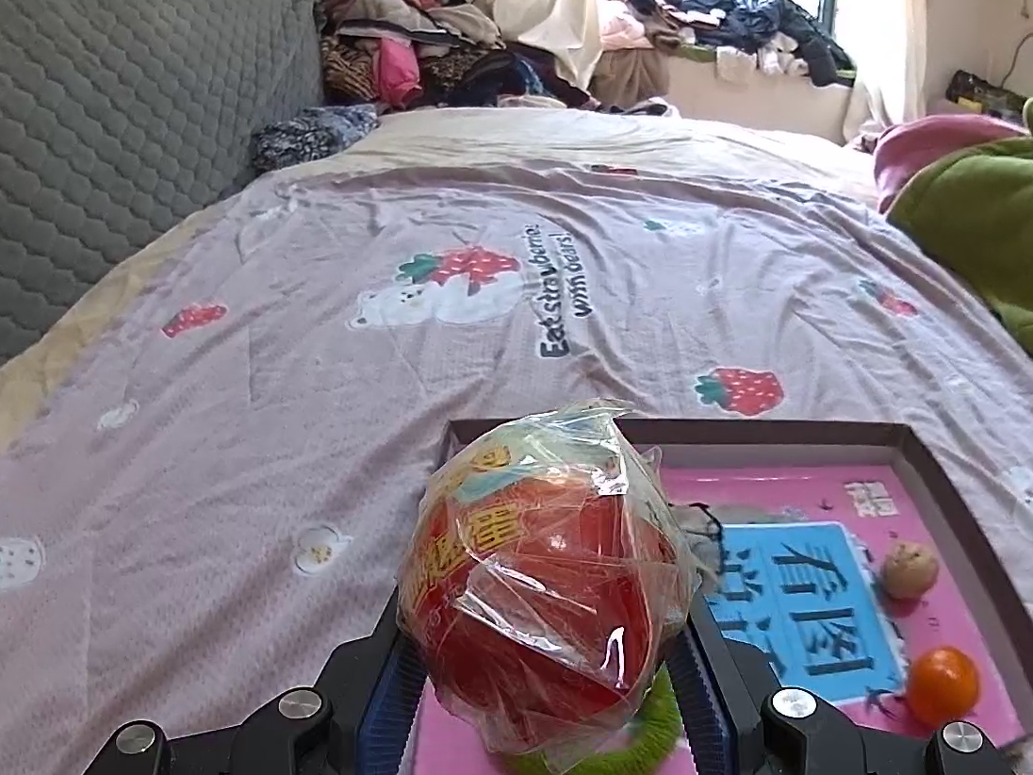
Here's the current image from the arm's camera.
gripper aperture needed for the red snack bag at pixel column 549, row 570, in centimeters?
approximately 4.5 cm
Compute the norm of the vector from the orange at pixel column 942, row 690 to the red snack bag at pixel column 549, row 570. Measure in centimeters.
approximately 22.4 cm
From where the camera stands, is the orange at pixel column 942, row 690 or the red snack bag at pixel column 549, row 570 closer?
the red snack bag
